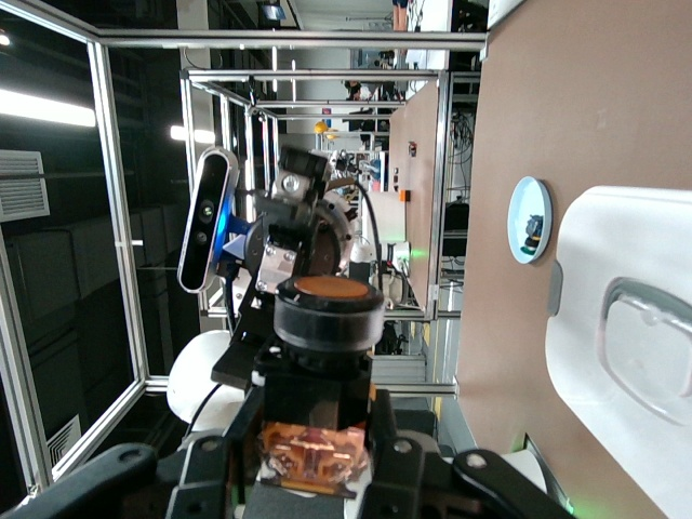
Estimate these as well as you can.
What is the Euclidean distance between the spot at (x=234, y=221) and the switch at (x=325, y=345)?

24.1 centimetres

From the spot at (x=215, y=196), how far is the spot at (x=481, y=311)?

105.2 centimetres

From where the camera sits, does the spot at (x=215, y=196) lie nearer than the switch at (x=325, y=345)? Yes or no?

No

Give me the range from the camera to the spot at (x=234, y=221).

34.1 centimetres

